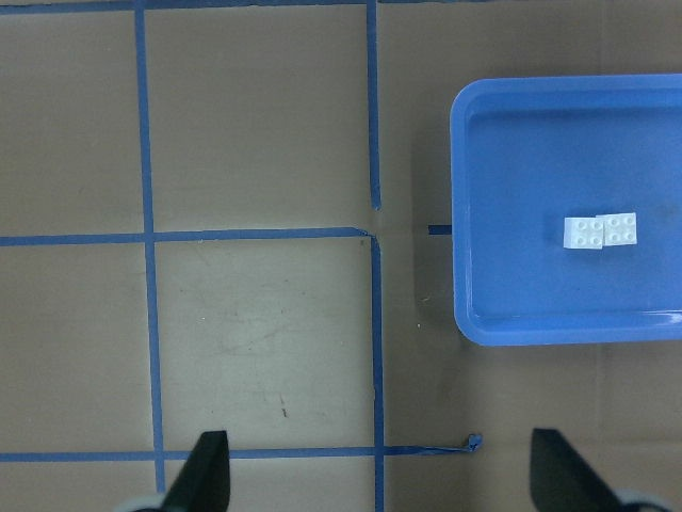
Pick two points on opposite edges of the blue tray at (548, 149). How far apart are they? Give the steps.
Actual size ≈ 26.2 cm
Edge pixels: (565, 77), (570, 342)
Size in pixels = √((570 − 565)² + (342 − 77)²) = 265 px
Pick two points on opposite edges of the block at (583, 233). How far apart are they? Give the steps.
Actual size ≈ 3.0 cm
Edge pixels: (583, 218), (583, 248)
Size in pixels = 248 − 218 = 30 px
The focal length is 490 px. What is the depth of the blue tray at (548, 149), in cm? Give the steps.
Distance from the camera = focal length × actual size / size in pixels = 490 × 26.2 / 265 = 48.4 cm
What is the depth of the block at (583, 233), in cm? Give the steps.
Distance from the camera = focal length × actual size / size in pixels = 490 × 3.0 / 30 = 49.0 cm
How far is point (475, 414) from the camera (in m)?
0.54
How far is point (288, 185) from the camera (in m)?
0.52
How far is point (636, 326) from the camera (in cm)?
50.2
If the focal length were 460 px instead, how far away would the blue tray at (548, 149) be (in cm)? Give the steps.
Distance from the camera = focal length × actual size / size in pixels = 460 × 26.2 / 265 = 45.5 cm
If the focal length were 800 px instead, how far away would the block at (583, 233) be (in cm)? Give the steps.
Distance from the camera = focal length × actual size / size in pixels = 800 × 3.0 / 30 = 80.0 cm
